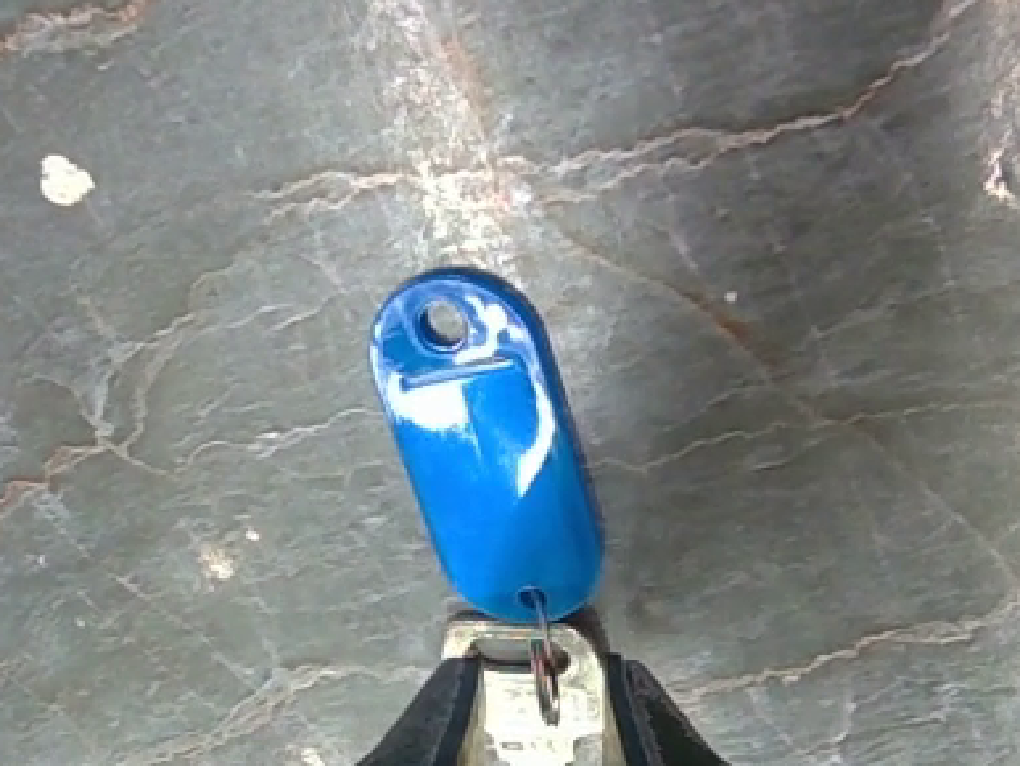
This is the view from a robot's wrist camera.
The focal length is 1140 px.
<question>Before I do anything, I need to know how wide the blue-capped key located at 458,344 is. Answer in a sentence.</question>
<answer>The span of the blue-capped key located at 458,344 from edge to edge is 2 centimetres.</answer>
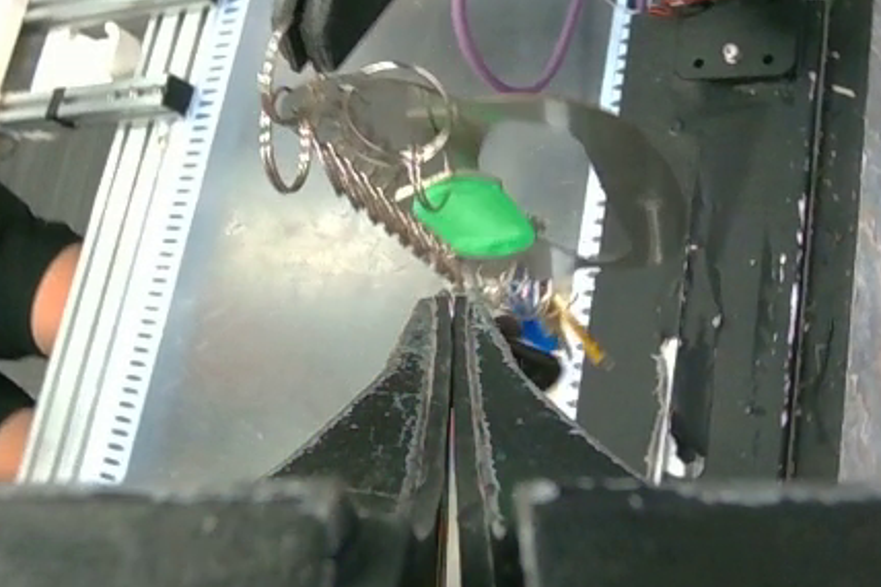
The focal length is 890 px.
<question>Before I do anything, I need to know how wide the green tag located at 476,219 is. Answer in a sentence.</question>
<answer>The span of the green tag located at 476,219 from edge to edge is 2 centimetres.</answer>
